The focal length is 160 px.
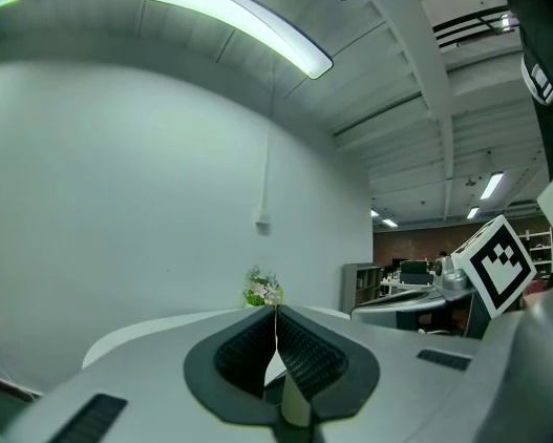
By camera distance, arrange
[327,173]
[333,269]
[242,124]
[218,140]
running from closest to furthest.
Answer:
[218,140]
[242,124]
[333,269]
[327,173]

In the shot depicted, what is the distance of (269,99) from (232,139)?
663mm

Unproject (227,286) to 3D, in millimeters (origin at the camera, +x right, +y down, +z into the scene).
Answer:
(-290, 380, 869)

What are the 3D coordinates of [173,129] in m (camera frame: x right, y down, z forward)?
(-0.602, -0.548, 0.767)

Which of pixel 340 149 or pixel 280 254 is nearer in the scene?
pixel 280 254

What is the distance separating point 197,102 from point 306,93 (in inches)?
42.04

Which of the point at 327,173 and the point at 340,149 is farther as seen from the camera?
the point at 340,149

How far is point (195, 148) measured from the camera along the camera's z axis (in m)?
0.844

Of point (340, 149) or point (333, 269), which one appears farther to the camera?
point (340, 149)

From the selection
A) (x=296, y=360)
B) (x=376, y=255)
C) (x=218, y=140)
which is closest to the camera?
(x=296, y=360)

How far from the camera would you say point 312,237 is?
4.445 ft

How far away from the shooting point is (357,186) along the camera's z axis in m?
2.052

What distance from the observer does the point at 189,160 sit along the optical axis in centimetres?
81.8

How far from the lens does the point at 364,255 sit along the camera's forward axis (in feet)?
6.492

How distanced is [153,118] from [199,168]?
430 millimetres

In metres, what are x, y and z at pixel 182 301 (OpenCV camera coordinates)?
(-0.495, 0.421, 0.703)

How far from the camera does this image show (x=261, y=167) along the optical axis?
1122 millimetres

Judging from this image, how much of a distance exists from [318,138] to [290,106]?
1.490 feet

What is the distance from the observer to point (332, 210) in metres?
1.590

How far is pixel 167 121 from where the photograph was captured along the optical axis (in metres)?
0.744

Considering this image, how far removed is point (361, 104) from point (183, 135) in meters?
1.691

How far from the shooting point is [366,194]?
2.238m

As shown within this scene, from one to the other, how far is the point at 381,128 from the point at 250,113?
1.358 metres
